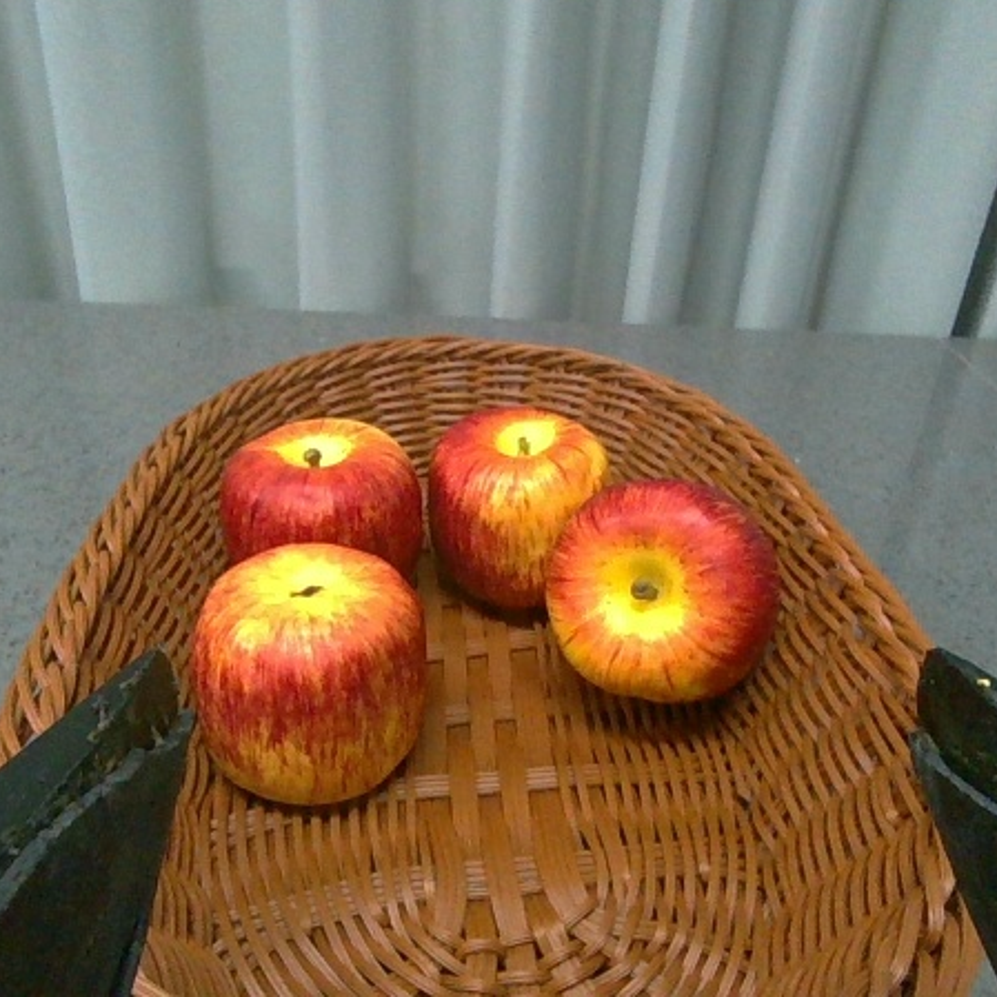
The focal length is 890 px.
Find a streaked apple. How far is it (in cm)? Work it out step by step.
Position in the image: (662, 573)
Edge pixels: (547, 590), (778, 590)
Size in pixels = 778 - 547 = 231 px
True size ≈ 6.8 cm
Depth = focal length × true size / size in pixels = 890 × 6.8 / 231 = 26.2 cm
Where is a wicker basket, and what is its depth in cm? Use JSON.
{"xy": [569, 840], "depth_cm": 25.1}
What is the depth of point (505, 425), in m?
0.33
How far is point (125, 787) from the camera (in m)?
0.08
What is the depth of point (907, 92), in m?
0.60
